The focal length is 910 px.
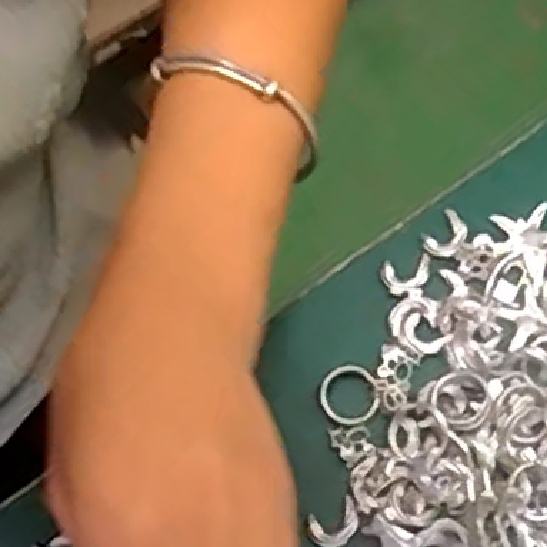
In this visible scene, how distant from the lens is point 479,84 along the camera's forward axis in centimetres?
128.6

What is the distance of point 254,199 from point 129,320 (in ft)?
0.200

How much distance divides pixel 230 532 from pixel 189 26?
18.4 centimetres

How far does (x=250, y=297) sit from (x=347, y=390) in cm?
5.8

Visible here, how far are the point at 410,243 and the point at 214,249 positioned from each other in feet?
0.290

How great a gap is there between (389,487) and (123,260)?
0.374 ft

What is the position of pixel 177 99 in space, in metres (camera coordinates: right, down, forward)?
(-0.031, -0.056, 0.315)

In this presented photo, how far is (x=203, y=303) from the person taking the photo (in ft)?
0.902

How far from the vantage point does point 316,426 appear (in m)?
0.315

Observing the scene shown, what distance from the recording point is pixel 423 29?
1314 mm

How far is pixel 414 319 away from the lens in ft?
1.065

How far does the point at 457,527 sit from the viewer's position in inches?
11.64

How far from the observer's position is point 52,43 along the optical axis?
0.330 meters

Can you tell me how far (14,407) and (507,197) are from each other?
24.4cm

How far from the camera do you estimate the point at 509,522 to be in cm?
28.0

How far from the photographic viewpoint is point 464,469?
0.963ft

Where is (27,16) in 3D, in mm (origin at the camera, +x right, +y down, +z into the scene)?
(-77, -80, 311)

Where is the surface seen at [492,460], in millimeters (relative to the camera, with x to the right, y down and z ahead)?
(74, 63, 299)
